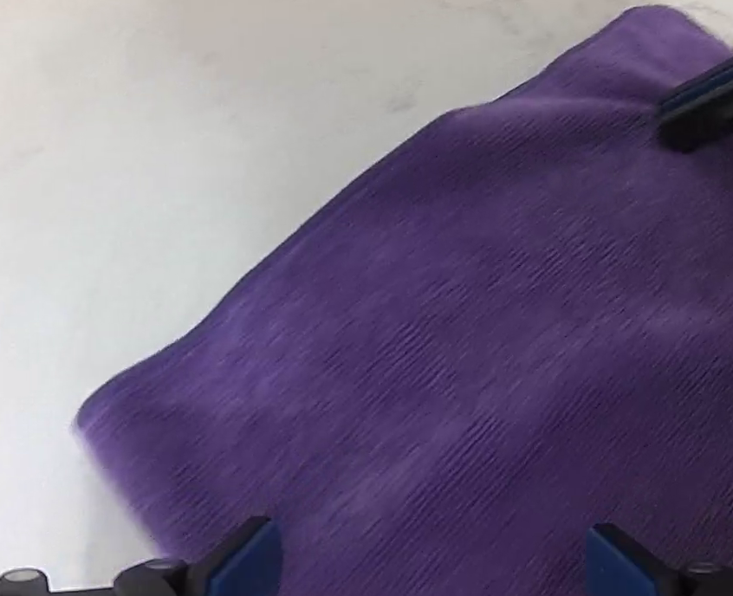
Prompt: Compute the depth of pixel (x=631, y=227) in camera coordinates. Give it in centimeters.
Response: Estimated at 21.6 cm.

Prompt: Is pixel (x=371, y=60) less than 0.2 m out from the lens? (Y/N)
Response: N

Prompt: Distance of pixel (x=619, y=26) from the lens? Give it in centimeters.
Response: Pixel (x=619, y=26) sits about 29.1 cm away.

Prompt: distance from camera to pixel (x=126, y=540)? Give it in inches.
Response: Around 6.7 in.

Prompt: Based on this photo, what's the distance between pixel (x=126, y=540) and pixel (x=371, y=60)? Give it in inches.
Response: It comes to 8.6 in.

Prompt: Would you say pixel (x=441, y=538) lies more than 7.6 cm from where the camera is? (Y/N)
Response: Y

